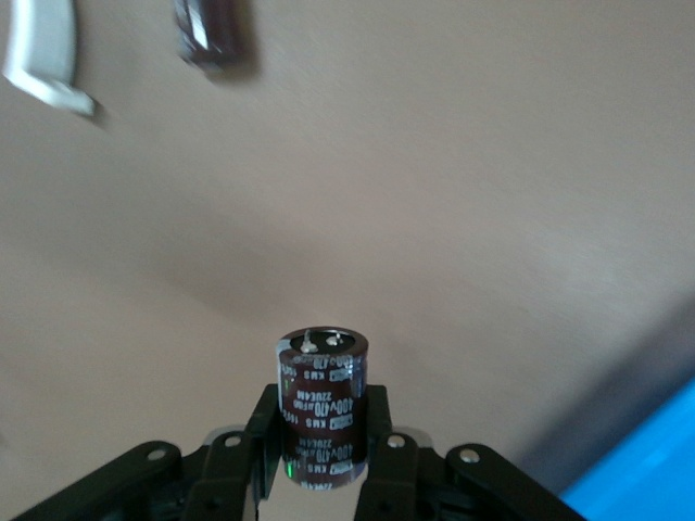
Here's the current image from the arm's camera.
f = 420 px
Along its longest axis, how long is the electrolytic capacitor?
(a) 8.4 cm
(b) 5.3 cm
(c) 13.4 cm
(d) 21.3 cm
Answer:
(b)
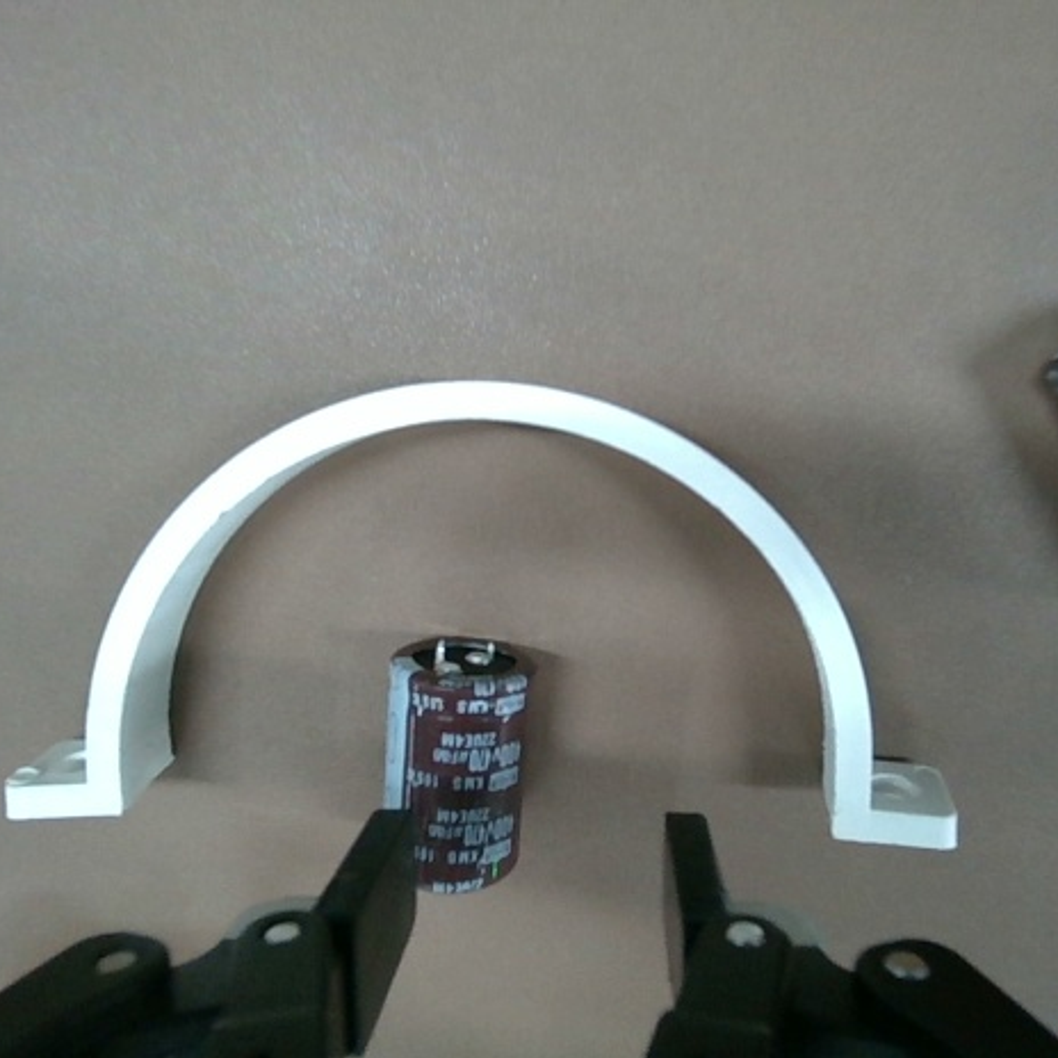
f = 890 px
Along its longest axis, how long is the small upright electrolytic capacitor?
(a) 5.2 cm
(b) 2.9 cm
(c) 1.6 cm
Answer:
(a)
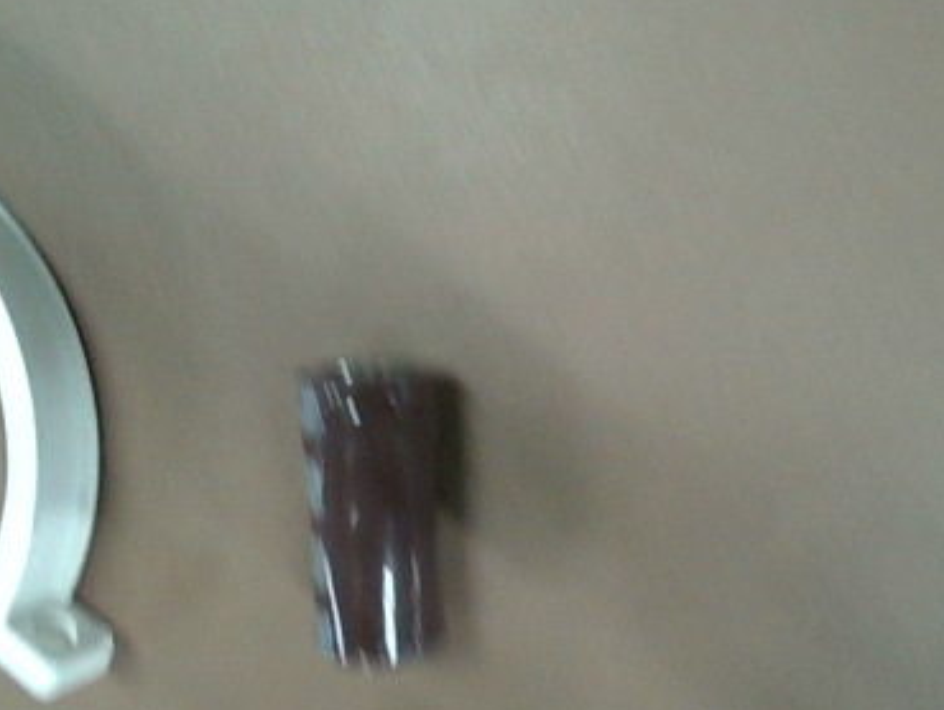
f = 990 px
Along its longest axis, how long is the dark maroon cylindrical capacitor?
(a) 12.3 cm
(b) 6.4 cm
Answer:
(b)
